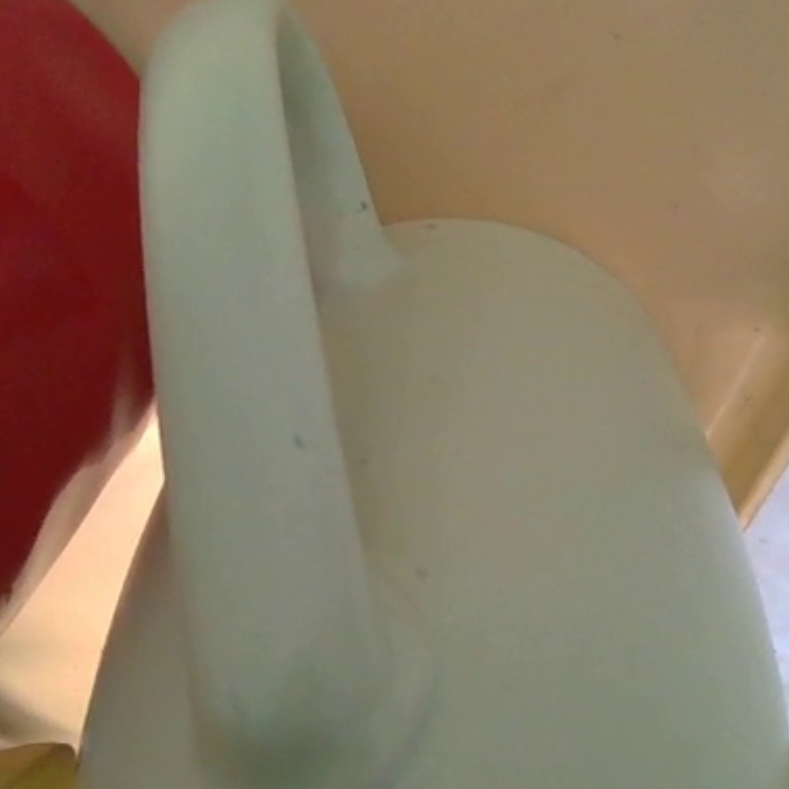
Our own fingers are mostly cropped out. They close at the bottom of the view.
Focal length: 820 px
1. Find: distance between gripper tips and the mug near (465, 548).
About 4 centimeters.
